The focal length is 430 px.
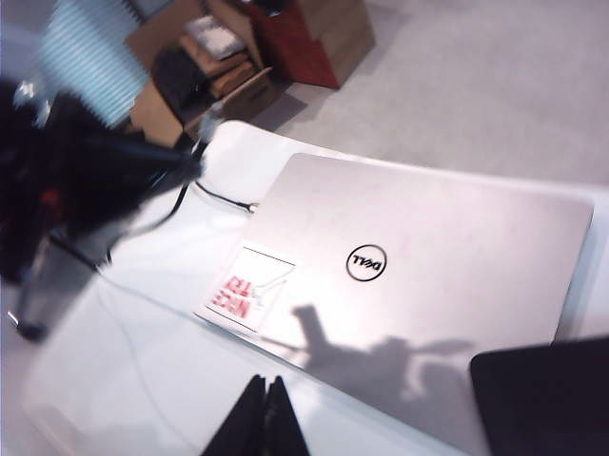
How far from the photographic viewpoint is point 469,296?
0.35m

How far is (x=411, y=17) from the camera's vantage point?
72.39 inches

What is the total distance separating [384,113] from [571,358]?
136.5cm

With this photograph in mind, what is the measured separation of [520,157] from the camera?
48.79 inches

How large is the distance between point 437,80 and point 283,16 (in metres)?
0.60

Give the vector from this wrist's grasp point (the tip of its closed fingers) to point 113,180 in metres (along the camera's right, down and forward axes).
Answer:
(-0.109, -0.065, 0.165)

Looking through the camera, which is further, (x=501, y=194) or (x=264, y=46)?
(x=264, y=46)

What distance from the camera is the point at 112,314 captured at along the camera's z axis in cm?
53.3

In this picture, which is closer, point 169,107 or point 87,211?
point 87,211

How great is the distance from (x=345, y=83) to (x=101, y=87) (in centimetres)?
120.0

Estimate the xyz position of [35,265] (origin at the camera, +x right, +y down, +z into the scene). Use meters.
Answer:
(-0.136, 0.019, 0.215)

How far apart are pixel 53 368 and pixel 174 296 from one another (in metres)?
0.17

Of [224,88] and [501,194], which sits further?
[224,88]

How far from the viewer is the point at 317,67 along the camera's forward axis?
67.66 inches

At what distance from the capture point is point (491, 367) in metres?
0.31

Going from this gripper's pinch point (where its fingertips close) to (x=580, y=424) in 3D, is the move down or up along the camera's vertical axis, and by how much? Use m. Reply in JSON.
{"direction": "down", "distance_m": 0.089}

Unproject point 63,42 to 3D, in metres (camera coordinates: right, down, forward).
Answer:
(-1.083, -0.810, 1.904)

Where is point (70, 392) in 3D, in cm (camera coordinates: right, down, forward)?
(-27.1, 18.9, 49.3)

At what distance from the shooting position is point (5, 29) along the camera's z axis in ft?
0.60

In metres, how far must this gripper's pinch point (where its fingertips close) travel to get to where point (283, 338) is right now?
0.31

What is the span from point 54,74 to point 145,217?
5.792ft

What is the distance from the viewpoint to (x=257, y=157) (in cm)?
59.4

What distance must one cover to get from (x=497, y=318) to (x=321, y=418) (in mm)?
166

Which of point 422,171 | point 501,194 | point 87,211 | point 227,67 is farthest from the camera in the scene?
point 227,67

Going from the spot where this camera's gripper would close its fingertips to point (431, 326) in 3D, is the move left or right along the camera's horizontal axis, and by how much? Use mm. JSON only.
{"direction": "right", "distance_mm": 108}

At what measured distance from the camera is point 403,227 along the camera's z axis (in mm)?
415

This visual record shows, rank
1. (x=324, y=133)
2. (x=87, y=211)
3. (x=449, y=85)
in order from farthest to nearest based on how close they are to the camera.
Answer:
1. (x=324, y=133)
2. (x=449, y=85)
3. (x=87, y=211)
